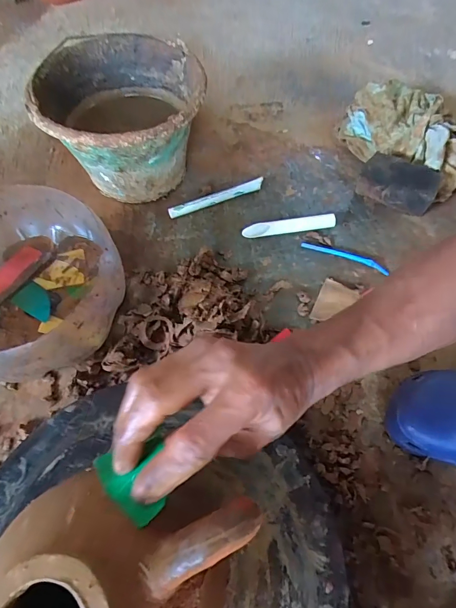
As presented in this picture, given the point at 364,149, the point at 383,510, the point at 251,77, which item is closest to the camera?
the point at 383,510

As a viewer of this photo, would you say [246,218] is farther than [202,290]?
Yes

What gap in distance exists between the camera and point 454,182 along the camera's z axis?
1.980 feet

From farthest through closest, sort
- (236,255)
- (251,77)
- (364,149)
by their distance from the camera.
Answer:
(251,77) > (364,149) > (236,255)

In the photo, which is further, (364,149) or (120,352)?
(364,149)

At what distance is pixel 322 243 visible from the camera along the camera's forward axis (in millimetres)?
588

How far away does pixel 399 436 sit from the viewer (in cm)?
42.9

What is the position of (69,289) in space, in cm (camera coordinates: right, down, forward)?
(-23.1, -2.0, 53.3)

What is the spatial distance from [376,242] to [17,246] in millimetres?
565

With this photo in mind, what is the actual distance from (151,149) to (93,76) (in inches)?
8.88

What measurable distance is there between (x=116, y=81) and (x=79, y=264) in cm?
34.1

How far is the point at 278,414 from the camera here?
0.230 m

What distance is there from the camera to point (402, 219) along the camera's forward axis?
2.008ft

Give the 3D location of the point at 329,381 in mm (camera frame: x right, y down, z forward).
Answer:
(77, 59, 276)

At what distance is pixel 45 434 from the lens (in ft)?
1.223

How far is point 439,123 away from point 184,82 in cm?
43.0

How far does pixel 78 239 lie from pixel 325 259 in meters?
0.387

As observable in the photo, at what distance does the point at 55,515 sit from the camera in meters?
0.207

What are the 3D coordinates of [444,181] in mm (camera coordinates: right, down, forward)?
(355, -201, 600)

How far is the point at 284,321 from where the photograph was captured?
1.739ft

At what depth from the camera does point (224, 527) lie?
7.40 inches

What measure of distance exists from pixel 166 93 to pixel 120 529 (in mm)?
658

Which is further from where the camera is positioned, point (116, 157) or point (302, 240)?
point (302, 240)
